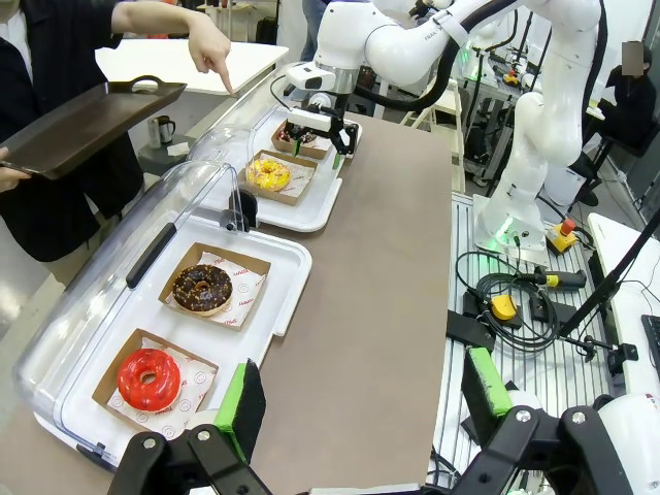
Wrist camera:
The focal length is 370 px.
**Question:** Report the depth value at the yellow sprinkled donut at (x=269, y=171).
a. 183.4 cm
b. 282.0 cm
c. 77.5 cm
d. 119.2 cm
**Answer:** c

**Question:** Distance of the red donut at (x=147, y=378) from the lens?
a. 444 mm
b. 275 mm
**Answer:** a

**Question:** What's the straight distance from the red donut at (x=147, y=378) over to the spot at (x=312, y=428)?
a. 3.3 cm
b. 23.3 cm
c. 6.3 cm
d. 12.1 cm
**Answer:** b

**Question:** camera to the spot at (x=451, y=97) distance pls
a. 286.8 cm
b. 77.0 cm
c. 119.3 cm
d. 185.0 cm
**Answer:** d

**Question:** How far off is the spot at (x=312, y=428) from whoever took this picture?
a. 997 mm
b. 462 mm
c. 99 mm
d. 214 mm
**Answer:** b

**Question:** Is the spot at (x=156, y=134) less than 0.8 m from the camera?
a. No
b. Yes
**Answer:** a

